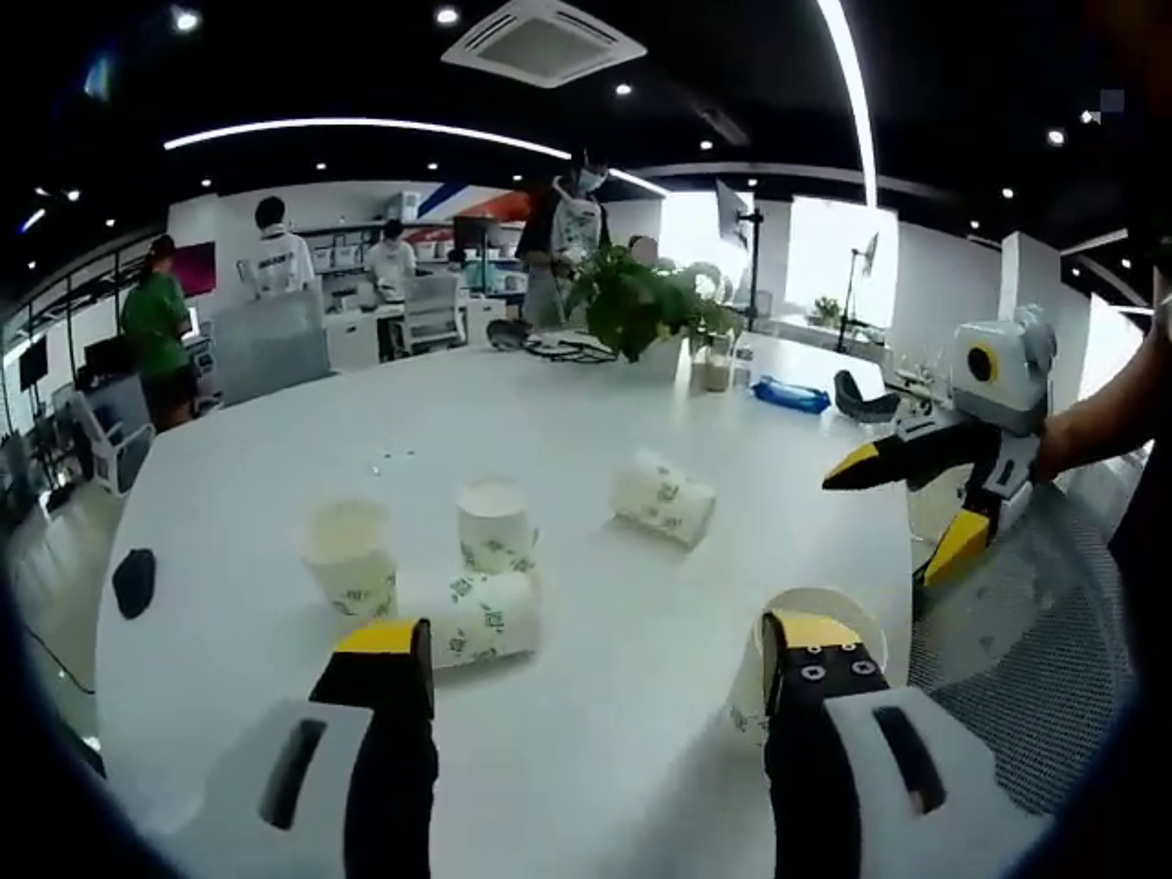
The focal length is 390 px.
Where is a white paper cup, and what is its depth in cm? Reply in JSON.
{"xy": [499, 539], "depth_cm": 24.6}
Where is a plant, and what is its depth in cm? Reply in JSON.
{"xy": [636, 303], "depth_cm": 72.5}
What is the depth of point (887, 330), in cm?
399.9
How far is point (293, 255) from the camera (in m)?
1.515
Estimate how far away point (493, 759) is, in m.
0.156
